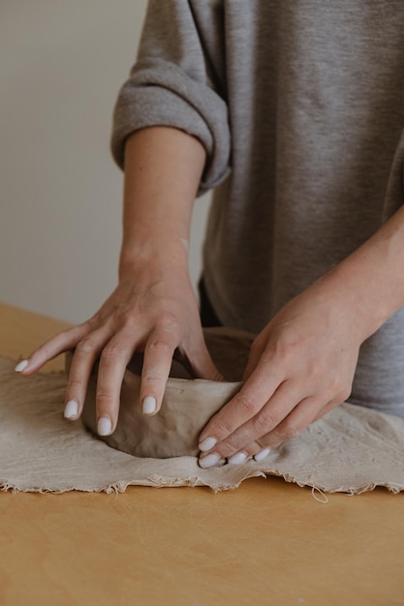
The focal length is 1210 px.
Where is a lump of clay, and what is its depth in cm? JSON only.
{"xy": [176, 400], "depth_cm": 110.6}
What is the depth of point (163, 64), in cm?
138.6
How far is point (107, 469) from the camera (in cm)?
110.7
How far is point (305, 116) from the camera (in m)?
1.352
